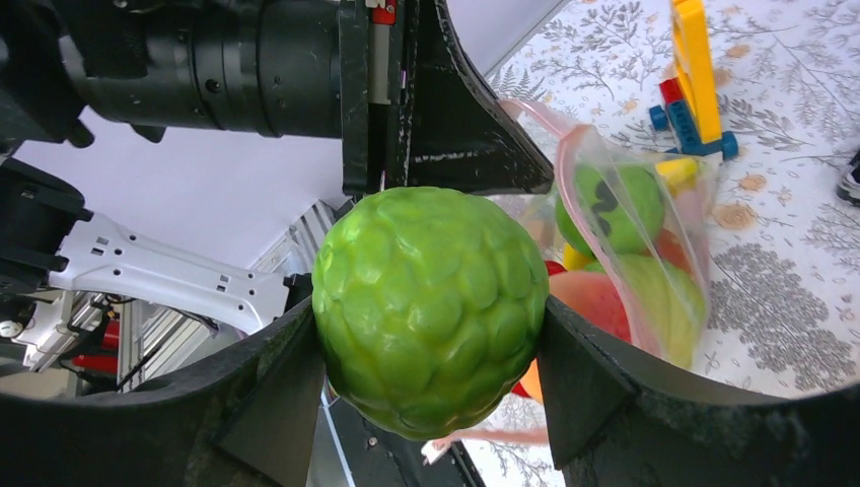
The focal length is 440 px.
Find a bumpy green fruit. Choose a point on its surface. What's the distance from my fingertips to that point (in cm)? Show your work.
Where the fingertips would meet: at (431, 302), depth ≈ 14.9 cm
Bumpy green fruit: at (431, 279), depth ≈ 10.2 cm
Ahead = object depth − fingertip depth = 10.2 − 14.9 = -4.7 cm
Right of the fingertips ≈ 0.0 cm
Down from the fingertips ≈ -1.1 cm
Total distance = √(ahead² + right² + down²) = √((-4.7)² + 0.0² + (-1.1)²) = 4.8 cm
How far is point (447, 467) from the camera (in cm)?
45.2
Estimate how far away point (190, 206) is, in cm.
69.5
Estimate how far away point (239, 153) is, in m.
0.676
